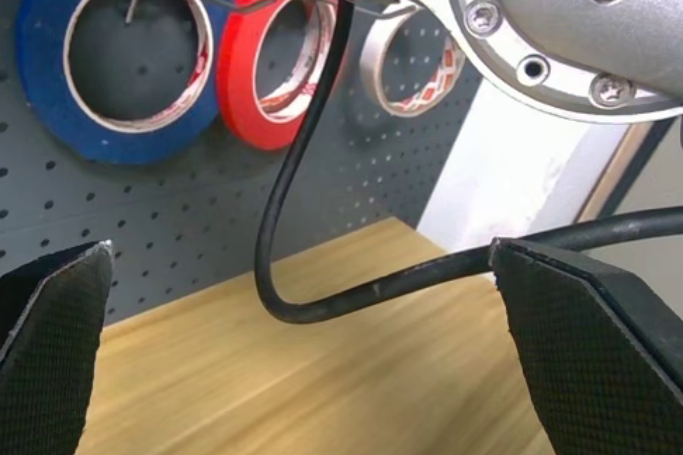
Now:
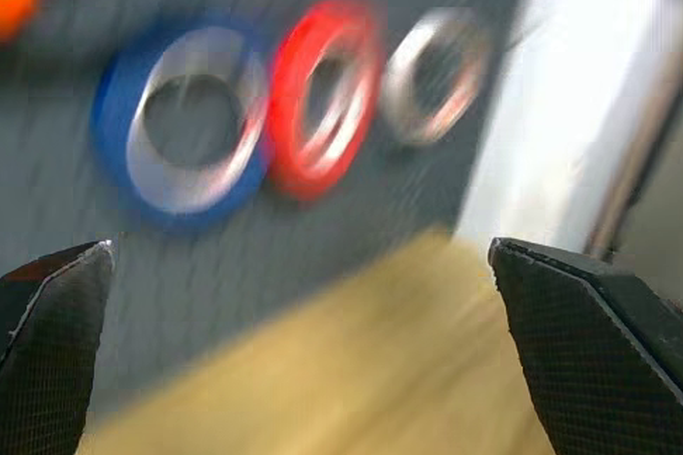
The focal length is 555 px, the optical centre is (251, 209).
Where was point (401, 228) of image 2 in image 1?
[363, 207]
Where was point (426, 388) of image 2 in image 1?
[364, 370]
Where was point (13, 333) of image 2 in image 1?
on the gripper
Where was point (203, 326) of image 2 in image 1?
[136, 280]
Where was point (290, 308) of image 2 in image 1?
[235, 274]
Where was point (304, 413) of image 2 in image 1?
[231, 382]
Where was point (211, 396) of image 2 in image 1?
[135, 354]
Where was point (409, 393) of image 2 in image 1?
[345, 374]
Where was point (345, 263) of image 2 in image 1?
[299, 235]
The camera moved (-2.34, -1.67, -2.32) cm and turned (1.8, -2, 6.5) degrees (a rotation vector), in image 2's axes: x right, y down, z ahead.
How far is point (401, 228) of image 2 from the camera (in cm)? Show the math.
Same point in image 1: (363, 207)
Lens distortion: small
With the camera's turn undone = (363, 207) rotated by (-1.8, 2, -6.5) degrees = (383, 211)
Parallax in x = 383 - 401 = -18 px
Pixels from centre = 383 - 251 = 132 px
Depth = (focal length × move right - pixels from centre × move ahead) / parallax = (555 × (-2.34) - 132 × (-2.32)) / (-18) = (-1298.7 - (-306.24)) / (-18) = -992.46 / (-18) = 55.1 cm
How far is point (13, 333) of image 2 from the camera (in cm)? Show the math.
Same point in image 1: it moves with the camera, so can't triangulate
Estimated depth ≈ 6.7 cm
